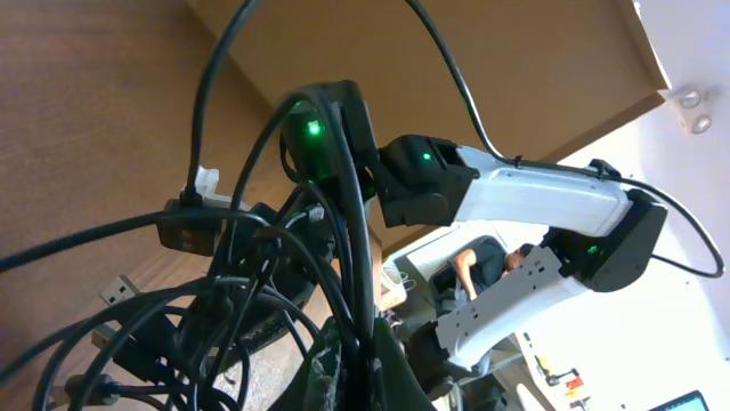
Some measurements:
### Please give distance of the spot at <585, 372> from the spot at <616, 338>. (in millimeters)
Around 376 millimeters.

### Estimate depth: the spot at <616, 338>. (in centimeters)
283.3 centimeters from the camera.

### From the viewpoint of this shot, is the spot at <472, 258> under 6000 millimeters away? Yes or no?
yes

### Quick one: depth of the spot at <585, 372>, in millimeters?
Approximately 2947 millimeters.

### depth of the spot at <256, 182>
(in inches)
Approximately 25.9 inches.

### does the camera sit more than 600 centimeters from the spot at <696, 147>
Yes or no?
no

